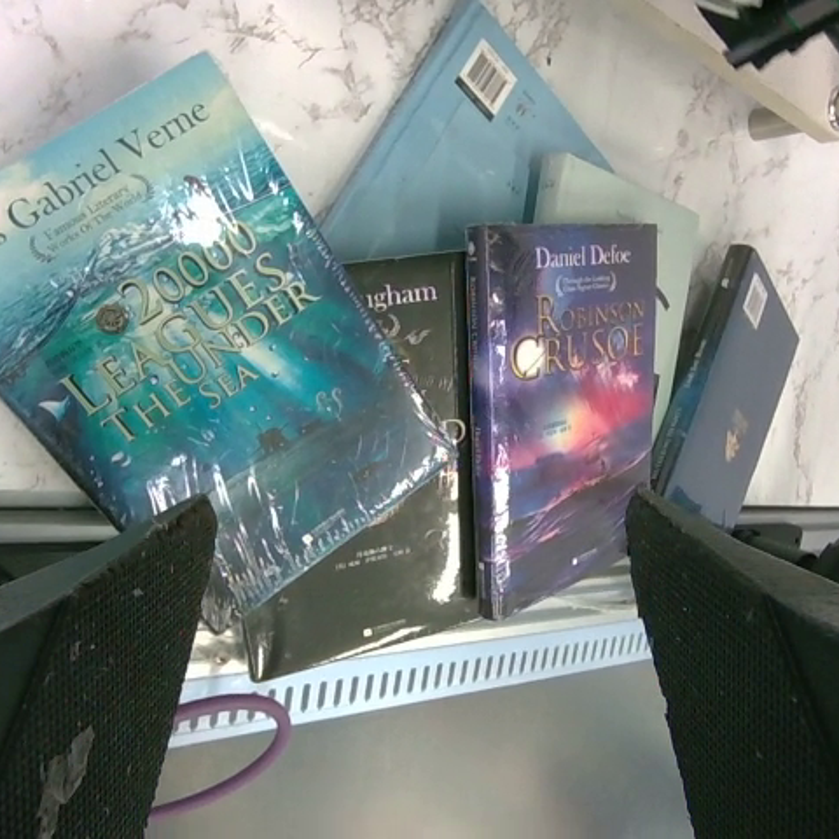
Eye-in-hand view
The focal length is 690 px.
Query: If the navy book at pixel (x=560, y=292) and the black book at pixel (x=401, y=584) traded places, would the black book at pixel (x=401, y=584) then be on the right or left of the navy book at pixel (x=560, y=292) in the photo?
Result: Right.
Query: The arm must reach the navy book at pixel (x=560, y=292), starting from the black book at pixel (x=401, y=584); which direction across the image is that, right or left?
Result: Right.
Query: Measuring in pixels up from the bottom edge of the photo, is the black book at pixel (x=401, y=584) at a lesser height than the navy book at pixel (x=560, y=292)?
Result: Yes.
